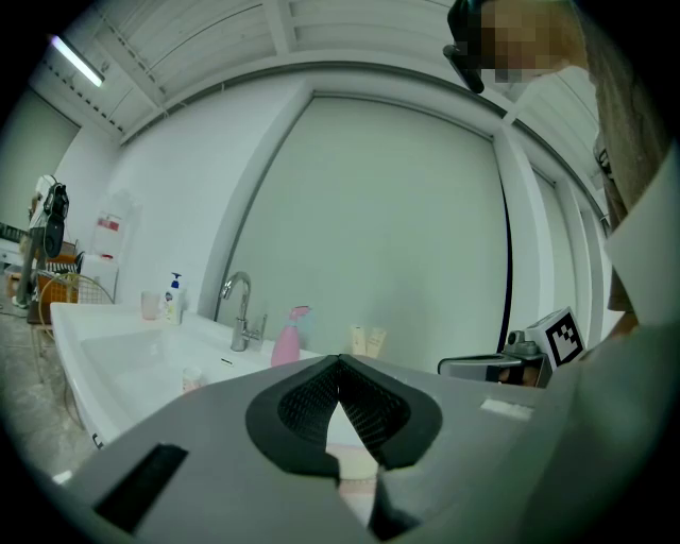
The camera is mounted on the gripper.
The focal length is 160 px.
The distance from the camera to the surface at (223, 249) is 63.5 cm.
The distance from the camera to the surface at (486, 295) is 69.8 cm.
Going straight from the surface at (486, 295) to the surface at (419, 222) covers 55.7 cm.
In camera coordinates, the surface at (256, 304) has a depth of 68.2 cm.
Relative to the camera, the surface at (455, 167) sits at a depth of 81.2 cm.
